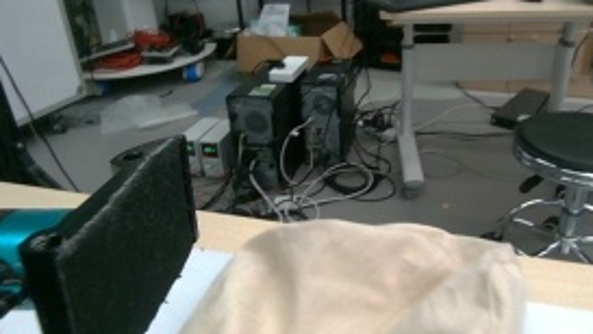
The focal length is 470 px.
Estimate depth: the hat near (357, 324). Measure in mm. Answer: 294 millimeters
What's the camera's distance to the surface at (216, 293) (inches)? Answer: 12.0 inches
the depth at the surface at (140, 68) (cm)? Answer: 273.0 centimeters
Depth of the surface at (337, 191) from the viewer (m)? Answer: 1.733 meters
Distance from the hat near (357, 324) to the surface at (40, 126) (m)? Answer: 2.488 meters
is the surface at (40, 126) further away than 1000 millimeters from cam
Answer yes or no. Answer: yes
